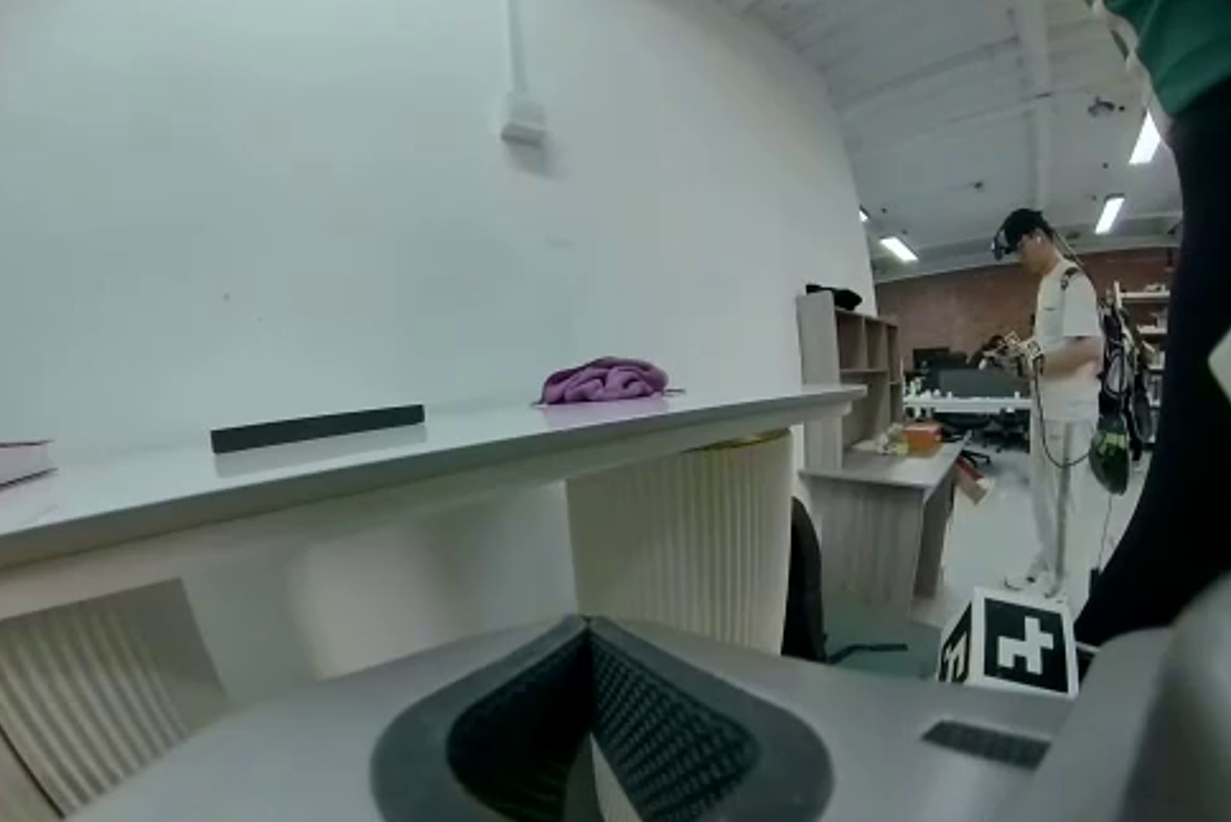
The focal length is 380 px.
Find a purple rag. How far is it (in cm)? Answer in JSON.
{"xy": [606, 383], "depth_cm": 43.8}
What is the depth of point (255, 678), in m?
0.460
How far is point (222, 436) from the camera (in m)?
0.187
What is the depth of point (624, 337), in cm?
78.7
